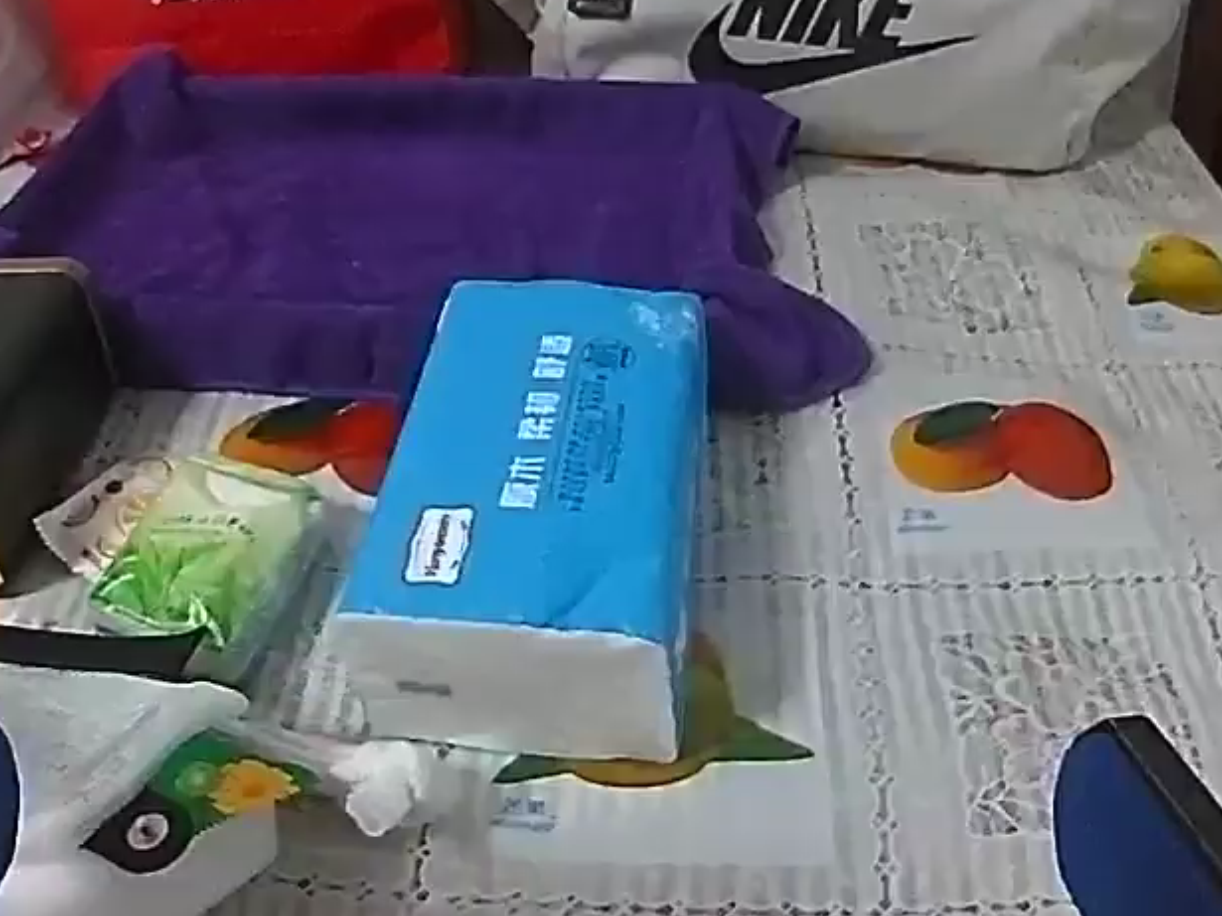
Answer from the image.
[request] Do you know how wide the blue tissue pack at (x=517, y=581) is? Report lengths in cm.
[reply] 8.9
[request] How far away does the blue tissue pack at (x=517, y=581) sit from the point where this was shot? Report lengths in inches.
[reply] 12.4
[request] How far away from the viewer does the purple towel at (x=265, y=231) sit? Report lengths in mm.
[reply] 565
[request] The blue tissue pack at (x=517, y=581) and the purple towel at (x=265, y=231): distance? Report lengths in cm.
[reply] 30.4
